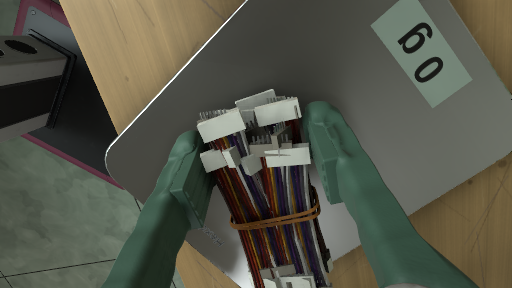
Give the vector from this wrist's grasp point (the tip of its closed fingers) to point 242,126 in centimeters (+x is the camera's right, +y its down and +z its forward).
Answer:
(-0.7, -0.7, -2.2)

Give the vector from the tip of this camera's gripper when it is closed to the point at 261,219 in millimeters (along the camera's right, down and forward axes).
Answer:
(1, 36, -2)

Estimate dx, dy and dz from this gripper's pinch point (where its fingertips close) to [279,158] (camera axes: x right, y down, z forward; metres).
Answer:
(0.009, 0.006, -0.017)

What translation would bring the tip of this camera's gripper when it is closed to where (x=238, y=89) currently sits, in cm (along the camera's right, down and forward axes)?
(-1.1, -3.2, 2.9)

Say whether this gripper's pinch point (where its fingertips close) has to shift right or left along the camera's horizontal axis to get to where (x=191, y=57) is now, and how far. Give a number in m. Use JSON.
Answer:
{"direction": "left", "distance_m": 0.038}

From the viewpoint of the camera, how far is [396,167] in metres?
0.18

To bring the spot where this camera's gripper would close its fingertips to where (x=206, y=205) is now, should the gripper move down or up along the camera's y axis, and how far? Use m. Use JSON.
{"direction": "down", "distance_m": 0.026}

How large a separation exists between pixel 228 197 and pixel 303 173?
0.04 m

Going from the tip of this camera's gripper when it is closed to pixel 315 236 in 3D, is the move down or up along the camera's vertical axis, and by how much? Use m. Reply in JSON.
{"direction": "down", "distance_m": 0.044}

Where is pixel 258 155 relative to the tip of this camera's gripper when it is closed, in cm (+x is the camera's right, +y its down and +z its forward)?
(0.0, 0.5, -1.6)

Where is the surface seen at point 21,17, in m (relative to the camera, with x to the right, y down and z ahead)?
(-0.552, -0.298, 0.661)

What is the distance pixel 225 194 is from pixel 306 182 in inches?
1.45

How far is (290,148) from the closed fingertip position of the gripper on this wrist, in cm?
2.4

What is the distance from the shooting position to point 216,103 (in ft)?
0.56

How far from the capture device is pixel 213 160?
12.0 cm

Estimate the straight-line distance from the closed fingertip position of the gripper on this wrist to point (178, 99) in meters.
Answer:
0.07

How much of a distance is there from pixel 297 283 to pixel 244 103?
0.10 metres

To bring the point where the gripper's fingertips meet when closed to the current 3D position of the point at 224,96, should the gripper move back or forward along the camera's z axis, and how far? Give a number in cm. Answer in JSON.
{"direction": "forward", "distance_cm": 3.2}

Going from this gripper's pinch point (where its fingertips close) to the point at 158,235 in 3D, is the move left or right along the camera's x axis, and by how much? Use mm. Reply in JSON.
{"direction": "left", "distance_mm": 33}

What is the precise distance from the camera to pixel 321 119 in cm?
11.5
